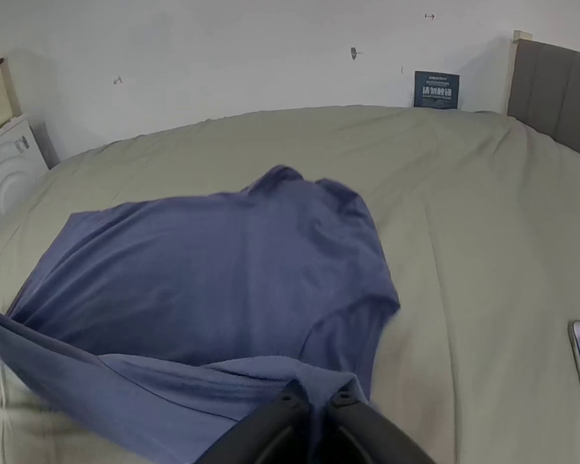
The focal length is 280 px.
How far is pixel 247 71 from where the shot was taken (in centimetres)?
95.4

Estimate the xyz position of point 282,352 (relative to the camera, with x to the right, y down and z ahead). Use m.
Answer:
(-0.008, 0.110, 0.241)

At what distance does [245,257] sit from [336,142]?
1.261ft

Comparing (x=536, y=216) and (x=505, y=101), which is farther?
(x=505, y=101)

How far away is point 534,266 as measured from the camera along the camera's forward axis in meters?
0.261

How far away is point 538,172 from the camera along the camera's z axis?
41.0cm

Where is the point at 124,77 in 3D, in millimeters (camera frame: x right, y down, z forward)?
(-728, -687, 987)

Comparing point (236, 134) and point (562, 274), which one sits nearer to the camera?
point (562, 274)

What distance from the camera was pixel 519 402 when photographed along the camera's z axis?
158 millimetres

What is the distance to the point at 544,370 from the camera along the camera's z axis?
17.0cm

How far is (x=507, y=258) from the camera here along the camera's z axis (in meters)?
0.280

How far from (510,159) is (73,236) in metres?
0.915

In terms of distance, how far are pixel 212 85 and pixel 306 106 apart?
37.8 cm

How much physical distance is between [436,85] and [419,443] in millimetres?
1109

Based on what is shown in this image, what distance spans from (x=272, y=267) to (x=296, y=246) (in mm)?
39

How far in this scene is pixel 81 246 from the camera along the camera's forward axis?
0.418 metres

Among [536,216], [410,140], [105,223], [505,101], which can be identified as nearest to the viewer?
[536,216]

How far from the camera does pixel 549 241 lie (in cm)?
28.4

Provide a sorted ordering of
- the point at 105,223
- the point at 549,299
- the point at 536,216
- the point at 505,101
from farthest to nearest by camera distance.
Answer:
1. the point at 505,101
2. the point at 105,223
3. the point at 536,216
4. the point at 549,299

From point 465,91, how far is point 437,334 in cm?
104.0

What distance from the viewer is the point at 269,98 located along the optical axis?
3.316 ft

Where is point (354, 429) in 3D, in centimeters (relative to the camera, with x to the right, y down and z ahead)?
(1.8, 5.7, 6.6)

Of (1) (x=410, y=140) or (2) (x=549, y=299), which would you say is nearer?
(2) (x=549, y=299)
